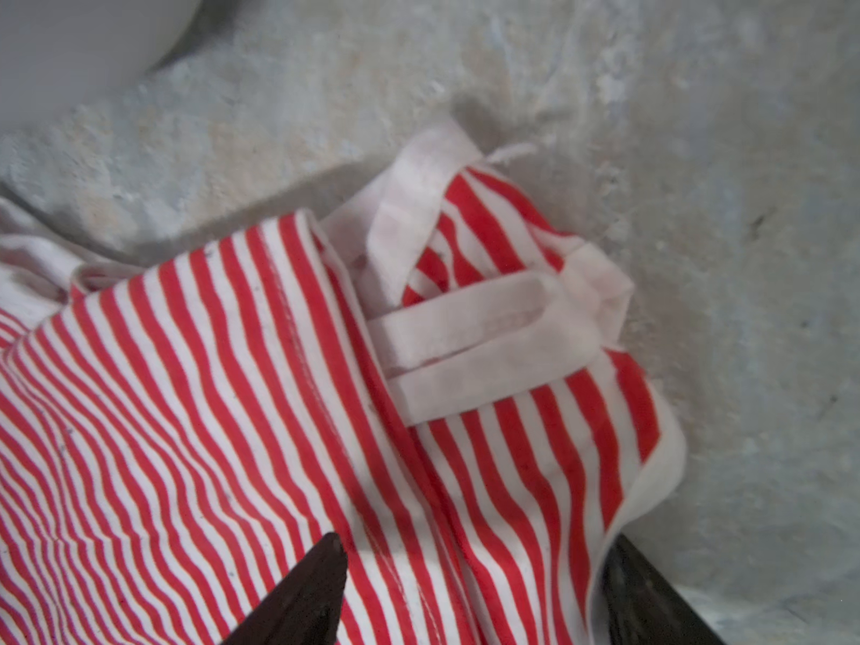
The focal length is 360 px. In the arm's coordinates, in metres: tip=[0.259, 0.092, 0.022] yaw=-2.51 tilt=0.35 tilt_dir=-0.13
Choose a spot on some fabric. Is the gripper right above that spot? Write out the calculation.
Fabric: pixel (190, 390)
Going straight down, the gripper lands at: (460, 552)
Error right in the image ≈ -0.073 m
Error up in the image ≈ 0.037 m
Image right, in the arm's axes = (cos(yaw), sin(yaw)) = (cos(-2.51), sin(-2.51)) = (-0.807, -0.590)
Image up, in the arm's axes = (-sin(yaw), cos(yaw)) = (0.590, -0.807)
Move = error right · image right + error up · image up = -0.073 · (-0.807, -0.590) + 0.037 · (0.590, -0.807) = (0.081, 0.013) m
New position = tip + move = (0.259, 0.092) + (0.081, 0.013) = (0.340, 0.105) m
Length of the move = √(0.081² + 0.013²) = 0.082 m
Lined up (within 0.02 m)? 0.082 ≥ 0.02, so no
